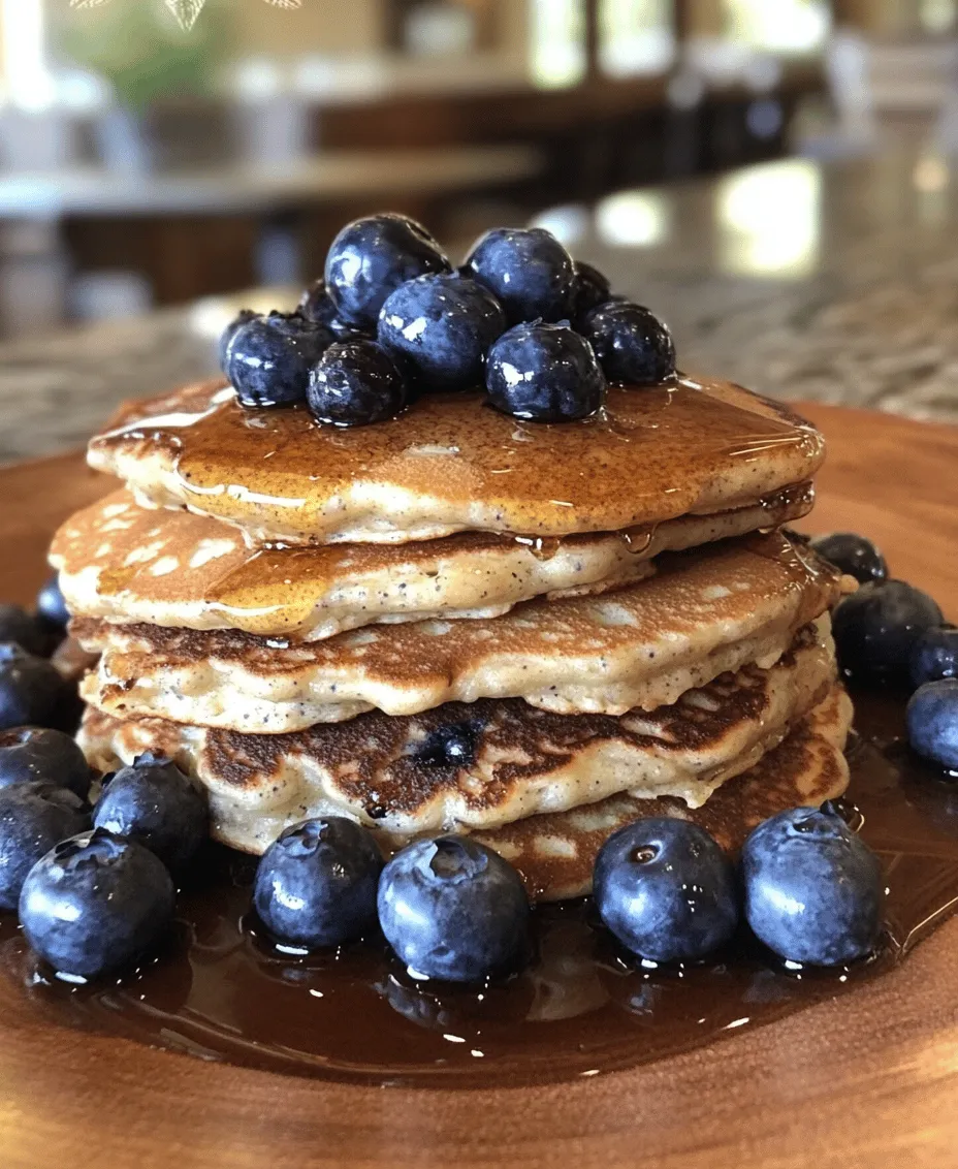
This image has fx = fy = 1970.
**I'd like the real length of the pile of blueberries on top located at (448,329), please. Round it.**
6 cm

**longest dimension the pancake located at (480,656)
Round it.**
9 cm

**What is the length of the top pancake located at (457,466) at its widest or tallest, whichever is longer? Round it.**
9 cm

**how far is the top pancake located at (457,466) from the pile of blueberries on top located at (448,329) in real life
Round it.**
2 cm

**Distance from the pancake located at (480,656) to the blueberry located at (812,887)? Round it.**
5 cm

